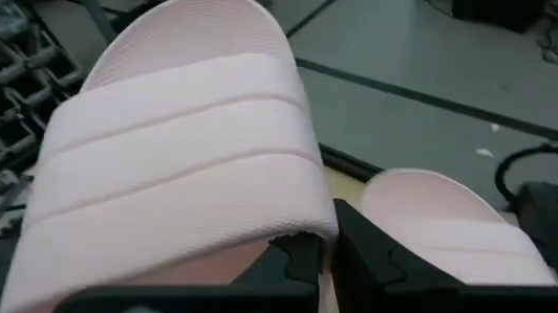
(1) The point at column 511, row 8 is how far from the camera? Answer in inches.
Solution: I'd estimate 76.1 inches.
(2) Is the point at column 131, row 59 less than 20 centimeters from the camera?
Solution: yes
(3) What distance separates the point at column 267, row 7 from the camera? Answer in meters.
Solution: The camera is 2.727 meters from the point at column 267, row 7.
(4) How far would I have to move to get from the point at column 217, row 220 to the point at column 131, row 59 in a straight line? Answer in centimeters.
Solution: About 8.3 centimeters apart.
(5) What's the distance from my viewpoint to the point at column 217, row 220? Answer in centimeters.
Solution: Depth: 8.5 centimeters.
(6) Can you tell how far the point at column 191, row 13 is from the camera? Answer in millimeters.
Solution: The depth is 136 millimeters.
